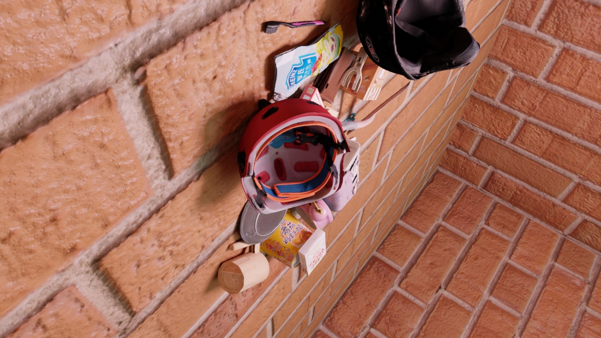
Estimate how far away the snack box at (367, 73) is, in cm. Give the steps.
Edges: (364, 49), (340, 88)
Real size across the line of sight ≈ 10.9 cm
Apparent size = √((364 − 340)² + (88 − 49)²) = 46 px
Focal length ≈ 430 px
Depth = focal length × real size ÷ apparent size = 430 × 10.9 ÷ 46 = 101.9 cm
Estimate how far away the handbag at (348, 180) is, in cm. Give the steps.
Edges: (358, 142), (331, 210)
Real size across the line of sight ≈ 19.7 cm
Apparent size = √((358 − 331)² + (210 − 142)²) = 73 px
Depth = focal length × real size ÷ apparent size = 430 × 19.7 ÷ 73 = 116.0 cm
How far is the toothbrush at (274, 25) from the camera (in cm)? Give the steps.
Edges: (263, 25), (325, 24)
Real size across the line of sight ≈ 10.7 cm
Apparent size = √((325 − 263)² + (25 − 24)²) = 62 px
Depth = focal length × real size ÷ apparent size = 430 × 10.7 ÷ 62 = 74.2 cm
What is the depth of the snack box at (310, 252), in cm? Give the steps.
Edges: (325, 232), (300, 263)
Real size across the line of sight ≈ 10.7 cm
Apparent size = √((325 − 300)² + (263 − 232)²) = 40 px
Depth = focal length × real size ÷ apparent size = 430 × 10.7 ÷ 40 = 115.0 cm
